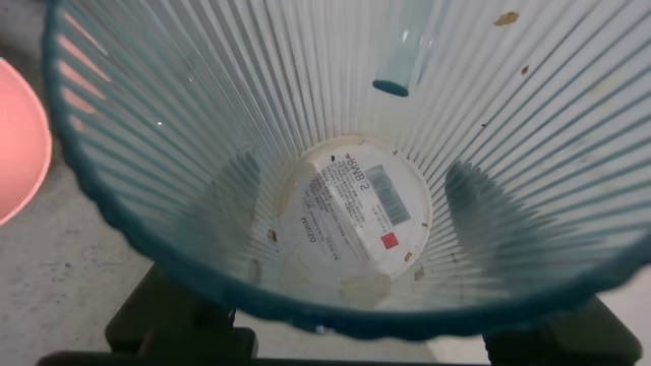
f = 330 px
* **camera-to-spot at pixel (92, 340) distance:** 0.326 m
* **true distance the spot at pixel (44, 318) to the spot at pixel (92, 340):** 0.049 m
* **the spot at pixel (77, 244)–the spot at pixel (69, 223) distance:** 0.022 m
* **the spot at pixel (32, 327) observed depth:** 0.294 m
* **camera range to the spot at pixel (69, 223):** 0.309 m
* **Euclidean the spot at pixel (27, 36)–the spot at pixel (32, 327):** 0.257 m
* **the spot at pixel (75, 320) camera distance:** 0.316 m
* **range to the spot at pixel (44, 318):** 0.299 m
